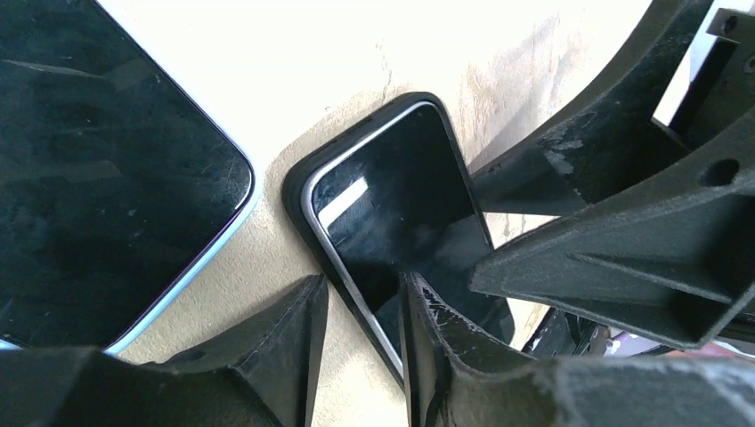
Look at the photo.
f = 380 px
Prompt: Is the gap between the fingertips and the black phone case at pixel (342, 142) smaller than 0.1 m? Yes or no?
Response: Yes

